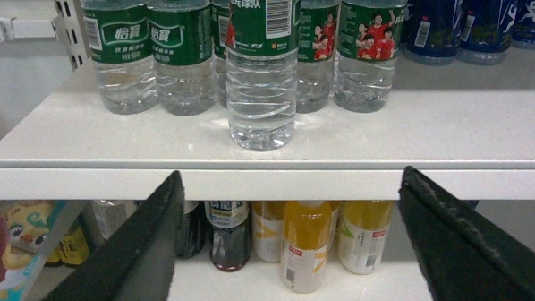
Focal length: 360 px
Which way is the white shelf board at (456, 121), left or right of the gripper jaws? Right.
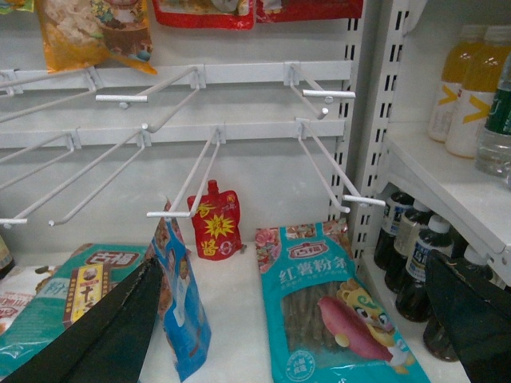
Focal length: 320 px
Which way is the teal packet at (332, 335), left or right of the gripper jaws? Right.
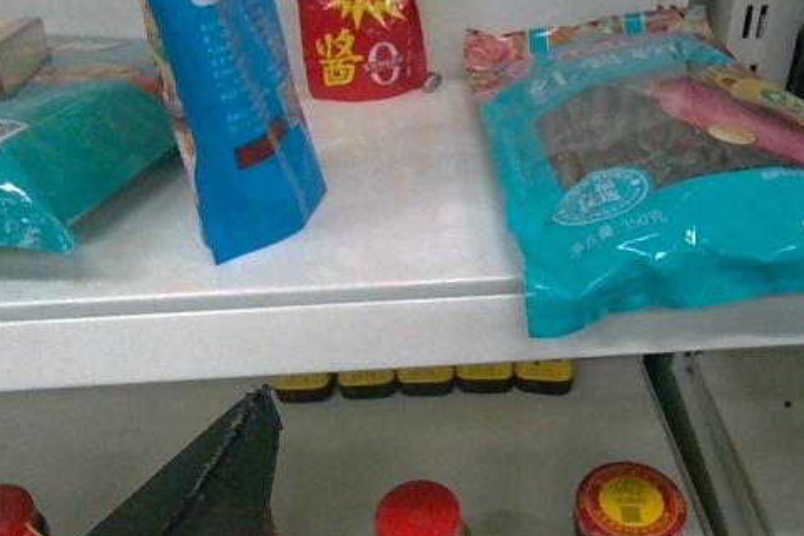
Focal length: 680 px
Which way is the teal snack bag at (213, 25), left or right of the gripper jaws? Left.
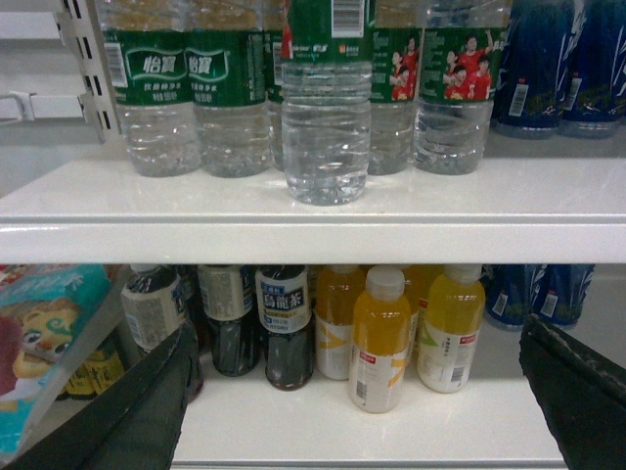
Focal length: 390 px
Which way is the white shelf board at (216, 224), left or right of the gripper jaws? Left.
